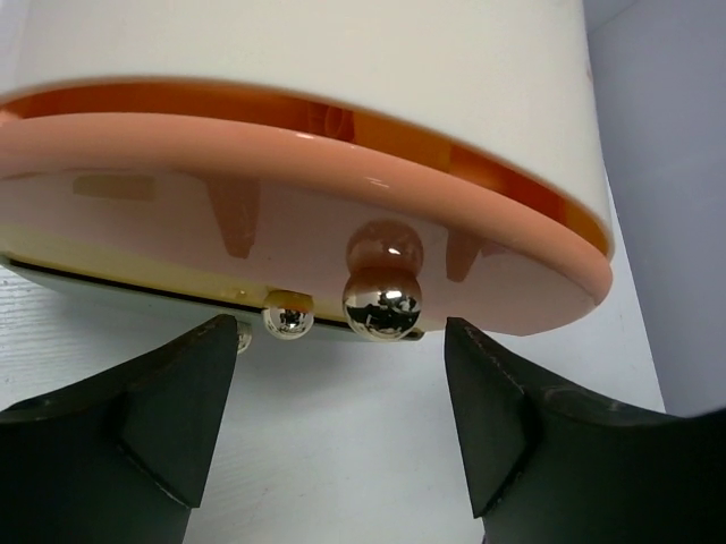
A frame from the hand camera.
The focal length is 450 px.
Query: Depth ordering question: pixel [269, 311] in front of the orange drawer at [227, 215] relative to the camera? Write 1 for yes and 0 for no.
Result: 0
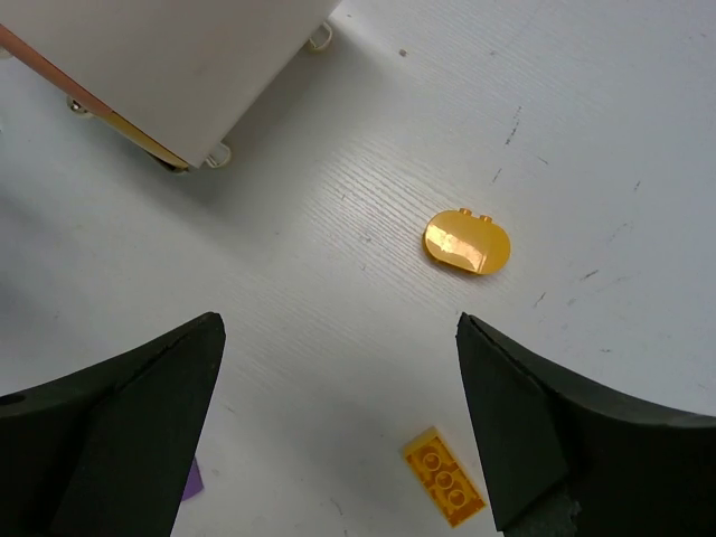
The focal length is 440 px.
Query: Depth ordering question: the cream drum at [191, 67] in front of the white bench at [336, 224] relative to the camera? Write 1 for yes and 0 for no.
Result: 1
